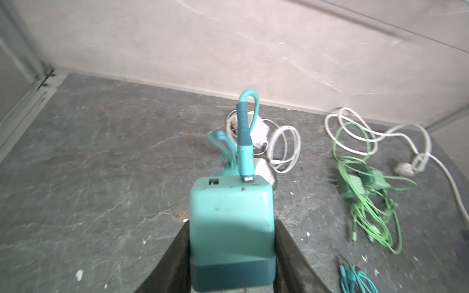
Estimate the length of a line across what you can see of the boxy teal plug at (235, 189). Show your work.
True span ≈ 3.9 cm
Edge pixels: (190, 192), (272, 188)
Span in pixels = sqrt((272 - 190)^2 + (192 - 188)^2) = 82 px
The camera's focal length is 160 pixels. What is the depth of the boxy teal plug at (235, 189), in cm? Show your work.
Depth = focal length * true span / span in pixels = 160 * 3.9 / 82 = 7.6 cm
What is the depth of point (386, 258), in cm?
30.5
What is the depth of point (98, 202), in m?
0.240
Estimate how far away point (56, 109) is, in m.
0.297
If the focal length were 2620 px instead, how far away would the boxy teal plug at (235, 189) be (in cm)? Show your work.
Depth = focal length * true span / span in pixels = 2620 * 3.9 / 82 = 124.6 cm
